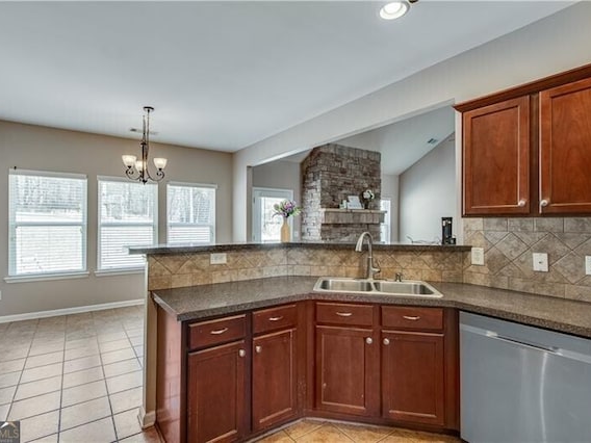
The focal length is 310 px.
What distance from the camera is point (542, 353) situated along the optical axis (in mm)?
1608

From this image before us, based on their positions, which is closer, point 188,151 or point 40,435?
point 40,435

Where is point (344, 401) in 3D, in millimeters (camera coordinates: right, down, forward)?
(333, 1222, 2136)

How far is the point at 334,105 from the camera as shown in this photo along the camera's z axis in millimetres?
3756

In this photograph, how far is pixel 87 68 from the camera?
2.78 metres

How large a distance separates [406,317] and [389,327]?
123 mm

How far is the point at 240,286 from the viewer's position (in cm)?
235

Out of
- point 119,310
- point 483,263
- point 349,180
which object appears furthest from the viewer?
point 349,180

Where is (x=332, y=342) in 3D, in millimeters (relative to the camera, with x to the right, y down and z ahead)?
(250, 824, 2143)

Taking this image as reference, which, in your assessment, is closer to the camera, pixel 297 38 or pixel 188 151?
pixel 297 38

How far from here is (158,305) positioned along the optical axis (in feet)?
6.81

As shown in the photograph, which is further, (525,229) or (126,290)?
(126,290)

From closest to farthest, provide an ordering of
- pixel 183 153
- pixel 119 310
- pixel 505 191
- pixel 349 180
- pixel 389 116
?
pixel 505 191
pixel 389 116
pixel 119 310
pixel 183 153
pixel 349 180

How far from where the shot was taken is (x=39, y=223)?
439cm

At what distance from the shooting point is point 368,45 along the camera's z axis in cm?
250

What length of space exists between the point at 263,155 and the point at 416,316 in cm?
397

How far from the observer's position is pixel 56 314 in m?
4.50

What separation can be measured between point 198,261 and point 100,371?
1.61 meters

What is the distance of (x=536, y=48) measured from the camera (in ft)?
7.13

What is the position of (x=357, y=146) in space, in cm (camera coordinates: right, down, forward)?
(135, -165, 689)

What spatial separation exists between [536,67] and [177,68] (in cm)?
281

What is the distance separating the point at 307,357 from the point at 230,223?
4424mm

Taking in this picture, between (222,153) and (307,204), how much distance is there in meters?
2.05
